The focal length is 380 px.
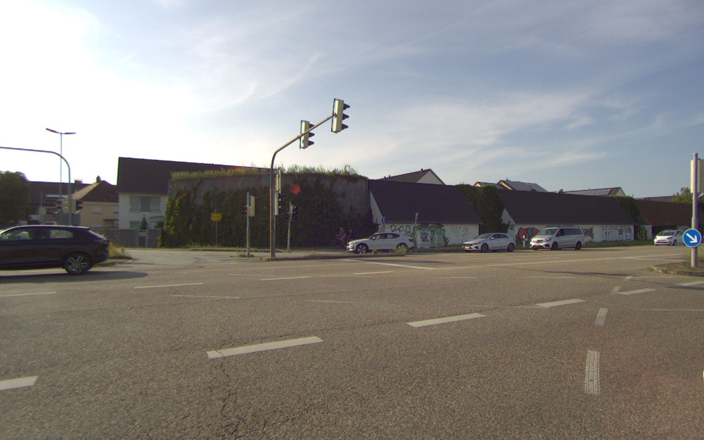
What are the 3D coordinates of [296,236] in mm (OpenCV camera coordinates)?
(-4712, 1298, 32427)

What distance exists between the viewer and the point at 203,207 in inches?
1377

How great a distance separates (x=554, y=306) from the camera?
22.0 feet

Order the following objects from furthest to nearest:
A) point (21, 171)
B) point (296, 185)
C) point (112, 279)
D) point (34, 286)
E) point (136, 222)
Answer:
point (21, 171) → point (136, 222) → point (296, 185) → point (112, 279) → point (34, 286)

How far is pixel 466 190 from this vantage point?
43341mm

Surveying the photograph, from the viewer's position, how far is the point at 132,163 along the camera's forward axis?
151ft

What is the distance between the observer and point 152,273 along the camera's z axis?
11389 millimetres

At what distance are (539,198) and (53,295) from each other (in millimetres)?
51649

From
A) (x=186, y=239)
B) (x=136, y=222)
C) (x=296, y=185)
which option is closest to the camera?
(x=296, y=185)

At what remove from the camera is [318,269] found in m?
12.2

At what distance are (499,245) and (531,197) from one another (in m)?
23.6

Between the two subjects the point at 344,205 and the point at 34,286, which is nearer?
the point at 34,286

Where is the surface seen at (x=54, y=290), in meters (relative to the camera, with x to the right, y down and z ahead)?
(-6.32, 1.43, 8.11)

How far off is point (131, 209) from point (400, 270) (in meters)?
40.2

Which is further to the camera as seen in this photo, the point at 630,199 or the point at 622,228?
the point at 630,199

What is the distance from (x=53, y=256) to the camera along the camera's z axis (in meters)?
11.9

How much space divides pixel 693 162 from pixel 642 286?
737cm

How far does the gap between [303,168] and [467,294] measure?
2758 centimetres

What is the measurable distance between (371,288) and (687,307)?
5844 mm

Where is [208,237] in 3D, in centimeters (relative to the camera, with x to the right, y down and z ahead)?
(-1297, 156, 3450)

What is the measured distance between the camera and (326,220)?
111 feet

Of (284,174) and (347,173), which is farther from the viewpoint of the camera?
(347,173)

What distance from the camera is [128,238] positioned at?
13.1 metres
